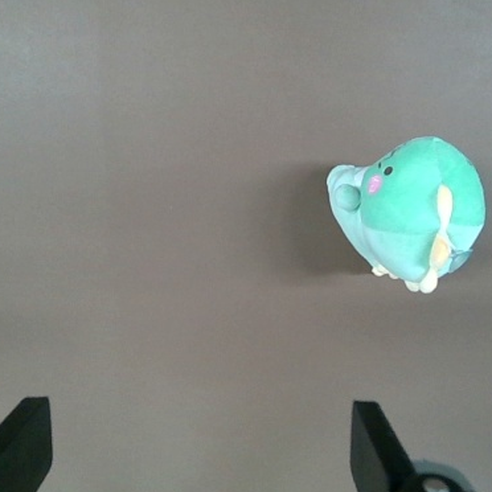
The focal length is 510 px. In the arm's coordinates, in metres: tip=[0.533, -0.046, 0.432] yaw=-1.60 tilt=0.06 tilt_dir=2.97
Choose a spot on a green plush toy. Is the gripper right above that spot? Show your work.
Green plush toy: pixel (411, 212)
Spot straight below the gripper: (229, 214)
Gap right in the picture ≈ 0.151 m
Gap up in the picture ≈ 0.025 m
Picture right, in the arm's axes = (cos(yaw), sin(yaw)) = (cos(-1.60), sin(-1.60)) = (-0.029, -1.000)
Picture up, in the arm's axes = (-sin(yaw), cos(yaw)) = (1.000, -0.029)
Move = gap right × picture right + gap up × picture up = 0.151 × (-0.029, -1.000) + 0.025 × (1.000, -0.029) = (0.021, -0.152) m
New position = tip + move = (0.533, -0.046) + (0.021, -0.152) = (0.554, -0.198) m
Distance to move = √(0.021² + (-0.152)²) = 0.153 m
Lined up (within 0.02 m)? 0.153 ≥ 0.02, so no
